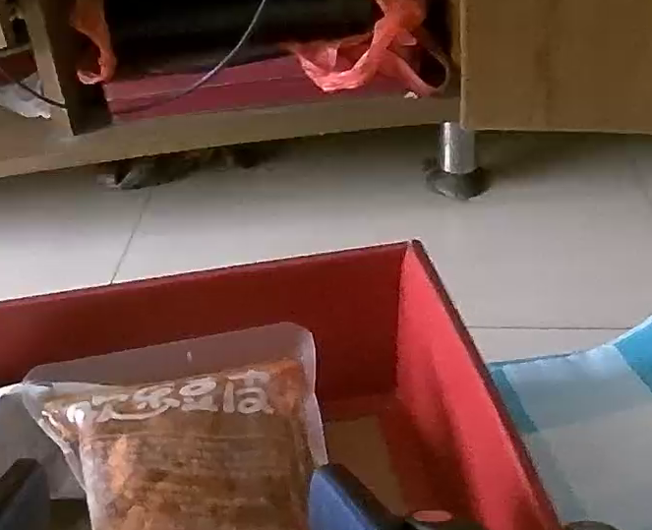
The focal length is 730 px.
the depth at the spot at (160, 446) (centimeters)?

The spot at (160, 446) sits about 18.7 cm away.

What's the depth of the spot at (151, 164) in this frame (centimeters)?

It's 85.3 cm away.

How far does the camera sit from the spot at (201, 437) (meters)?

Somewhere near 0.192 m.

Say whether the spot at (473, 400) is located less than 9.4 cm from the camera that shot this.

no

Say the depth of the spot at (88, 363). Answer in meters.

Estimated at 0.221 m.

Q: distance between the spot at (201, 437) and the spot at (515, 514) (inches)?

I get 3.4 in.

